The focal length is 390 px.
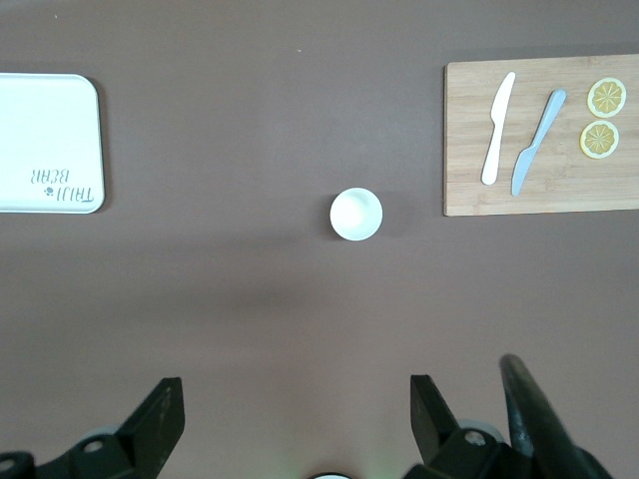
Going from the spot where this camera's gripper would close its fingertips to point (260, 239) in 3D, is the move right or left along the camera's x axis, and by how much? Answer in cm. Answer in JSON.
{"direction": "left", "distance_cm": 9.3}

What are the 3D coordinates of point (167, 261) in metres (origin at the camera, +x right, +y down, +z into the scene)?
(-0.265, 0.036, 0.661)

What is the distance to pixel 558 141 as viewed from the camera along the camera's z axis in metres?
0.608

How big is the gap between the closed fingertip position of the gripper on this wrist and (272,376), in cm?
56.5

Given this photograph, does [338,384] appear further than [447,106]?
Yes

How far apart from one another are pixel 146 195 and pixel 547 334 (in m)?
0.731

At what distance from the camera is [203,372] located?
0.692m

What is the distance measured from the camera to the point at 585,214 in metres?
0.638

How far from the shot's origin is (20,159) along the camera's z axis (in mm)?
632

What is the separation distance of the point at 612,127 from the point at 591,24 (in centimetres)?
16.1

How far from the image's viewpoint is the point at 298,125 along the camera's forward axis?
0.622 metres

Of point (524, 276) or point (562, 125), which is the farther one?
point (524, 276)

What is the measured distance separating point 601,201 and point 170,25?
2.451 feet

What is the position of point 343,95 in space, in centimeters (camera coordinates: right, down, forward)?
(3.5, -23.2, 61.4)

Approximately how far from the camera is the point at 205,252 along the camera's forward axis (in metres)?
0.657

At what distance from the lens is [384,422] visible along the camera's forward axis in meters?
0.704

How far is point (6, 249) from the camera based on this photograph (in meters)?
0.660

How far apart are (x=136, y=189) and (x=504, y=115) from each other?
60.8 cm

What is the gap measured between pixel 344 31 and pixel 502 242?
42.9cm

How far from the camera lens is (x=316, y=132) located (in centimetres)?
62.4

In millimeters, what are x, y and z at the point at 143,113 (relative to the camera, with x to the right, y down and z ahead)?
(-289, -207, 622)

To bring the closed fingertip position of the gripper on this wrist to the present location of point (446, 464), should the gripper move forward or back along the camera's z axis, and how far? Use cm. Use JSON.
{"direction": "back", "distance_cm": 7.1}

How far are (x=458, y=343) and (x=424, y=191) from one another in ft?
0.905

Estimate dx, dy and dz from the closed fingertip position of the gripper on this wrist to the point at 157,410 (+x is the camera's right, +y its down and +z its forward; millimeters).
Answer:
(-43, -4, -38)
